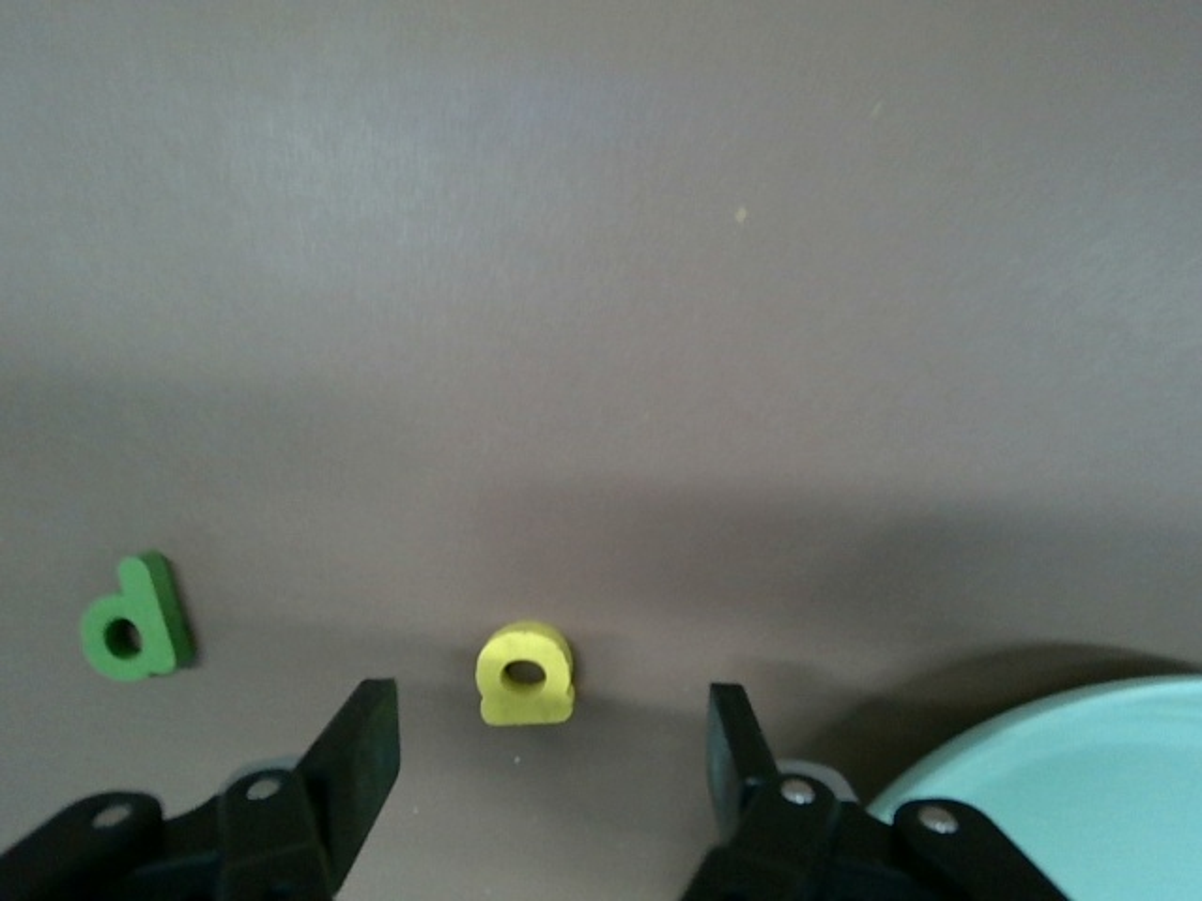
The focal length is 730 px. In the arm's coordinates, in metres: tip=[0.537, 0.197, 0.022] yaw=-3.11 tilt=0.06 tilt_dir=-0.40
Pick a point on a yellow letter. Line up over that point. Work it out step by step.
Yellow letter: pixel (528, 674)
Spot straight below the gripper: (567, 678)
Offset right in the picture ≈ -0.011 m
Offset up in the picture ≈ -0.002 m
Picture right, in the arm's axes = (cos(yaw), sin(yaw)) = (cos(-3.11), sin(-3.11)) = (-1.000, -0.032)
Picture up, in the arm's axes = (-sin(yaw), cos(yaw)) = (0.032, -1.000)
Move = offset right · picture right + offset up · picture up = -0.011 · (-1.000, -0.032) + (-0.002) · (0.032, -1.000) = (0.011, 0.002) m
Goal = tip + move = (0.537, 0.197) + (0.011, 0.002) = (0.548, 0.199) m
Length of the move = √(0.011² + 0.002²) = 0.011 m
Already lined up (within 0.02 m)? 0.011 < 0.02, so yes
